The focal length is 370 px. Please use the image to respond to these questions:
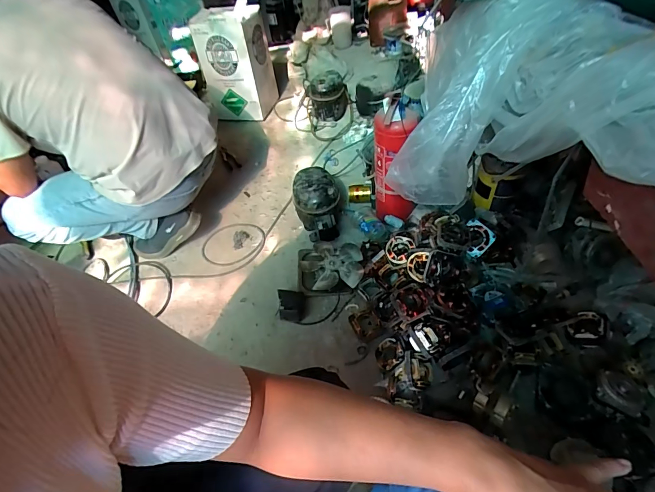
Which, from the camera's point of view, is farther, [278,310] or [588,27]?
[278,310]

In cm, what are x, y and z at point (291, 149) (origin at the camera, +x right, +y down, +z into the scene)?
(-15.2, -40.3, 152.5)

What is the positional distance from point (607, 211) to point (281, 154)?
1.245 metres

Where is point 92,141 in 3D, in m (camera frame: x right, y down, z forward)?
(-0.593, -0.263, 0.924)

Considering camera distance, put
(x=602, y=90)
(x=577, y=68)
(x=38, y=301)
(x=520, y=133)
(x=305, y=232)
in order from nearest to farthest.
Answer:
(x=38, y=301)
(x=602, y=90)
(x=577, y=68)
(x=520, y=133)
(x=305, y=232)

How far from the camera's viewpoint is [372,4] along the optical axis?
1915 mm

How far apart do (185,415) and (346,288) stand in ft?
2.694

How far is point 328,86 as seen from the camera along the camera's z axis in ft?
5.005

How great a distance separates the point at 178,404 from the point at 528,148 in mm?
507

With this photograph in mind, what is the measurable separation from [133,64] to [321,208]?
2.011 feet

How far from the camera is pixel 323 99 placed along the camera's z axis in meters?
1.558

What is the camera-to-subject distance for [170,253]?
1.204 metres

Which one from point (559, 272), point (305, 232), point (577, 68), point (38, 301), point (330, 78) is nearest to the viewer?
point (38, 301)

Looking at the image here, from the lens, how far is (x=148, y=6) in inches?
72.05

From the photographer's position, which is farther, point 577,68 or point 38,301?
point 577,68

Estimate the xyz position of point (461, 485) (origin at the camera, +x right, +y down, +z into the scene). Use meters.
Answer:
(0.101, 0.180, 0.275)

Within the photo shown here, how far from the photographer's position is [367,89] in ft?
4.914

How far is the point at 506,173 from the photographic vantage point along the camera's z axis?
1.054 m

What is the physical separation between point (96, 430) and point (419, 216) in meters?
1.098

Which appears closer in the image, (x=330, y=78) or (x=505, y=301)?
(x=505, y=301)

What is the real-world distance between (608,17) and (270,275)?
0.918m

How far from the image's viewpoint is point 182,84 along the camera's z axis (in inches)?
39.24

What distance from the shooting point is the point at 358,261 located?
1042 millimetres
